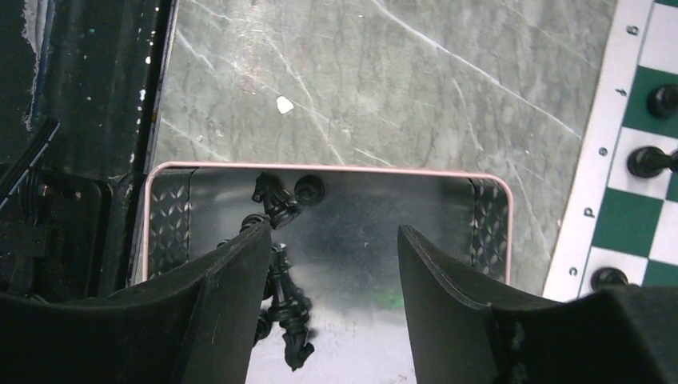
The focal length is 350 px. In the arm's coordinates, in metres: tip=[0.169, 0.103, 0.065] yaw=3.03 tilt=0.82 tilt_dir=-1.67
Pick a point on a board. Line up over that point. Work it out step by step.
Board: at (617, 234)
Where the gripper would land: (336, 217)
Gap right in the image: about 0.172 m
Gap up in the image: about -0.010 m
Image right, in the arm's axes = (cos(yaw), sin(yaw)) = (cos(3.03), sin(3.03)) = (-0.994, 0.111)
Image up, in the arm's axes = (-sin(yaw), cos(yaw)) = (-0.111, -0.994)
Move = gap right * image right + gap up * image up = 0.172 * (-0.994, 0.111) + (-0.010) * (-0.111, -0.994) = (-0.170, 0.029) m
Target = tip + move = (0.169, 0.103) + (-0.170, 0.029) = (-0.001, 0.132) m
Length of the move = sqrt((-0.170)^2 + 0.029^2) = 0.172 m
Lined up to begin with (within 0.02 m)? 0.172 >= 0.02, so no
